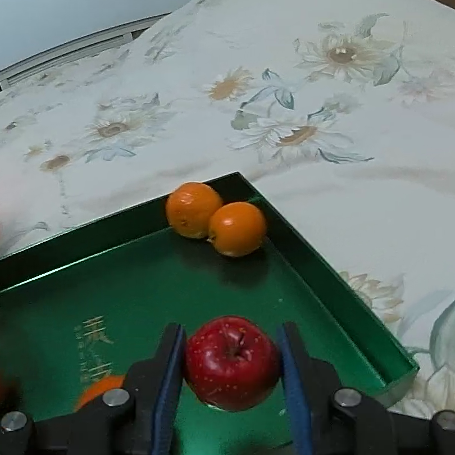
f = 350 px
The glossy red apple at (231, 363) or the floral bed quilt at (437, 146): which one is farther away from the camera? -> the floral bed quilt
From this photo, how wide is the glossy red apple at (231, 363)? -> 1.2 in
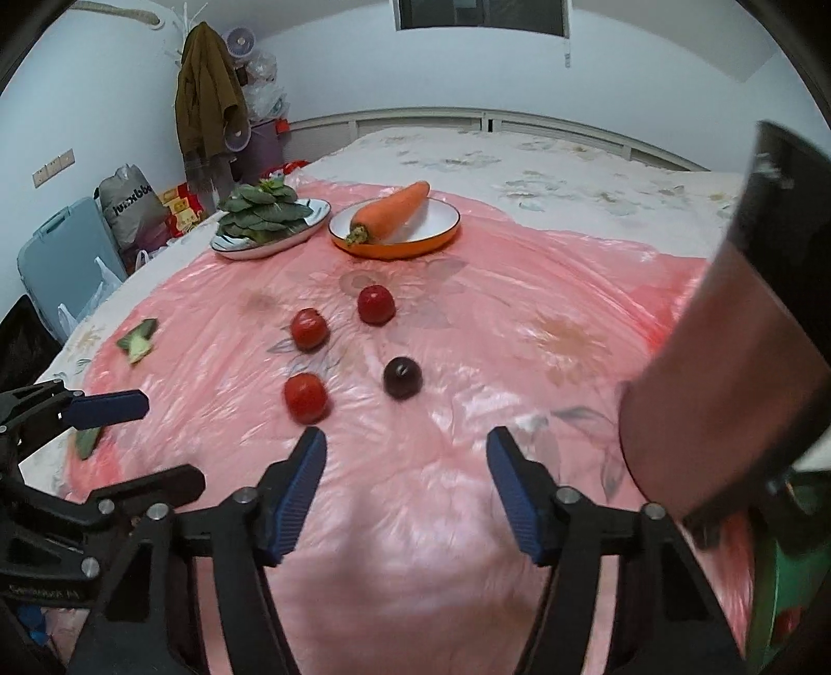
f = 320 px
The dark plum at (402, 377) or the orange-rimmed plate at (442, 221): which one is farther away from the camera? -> the orange-rimmed plate
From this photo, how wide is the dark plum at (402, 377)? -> 1.1 in
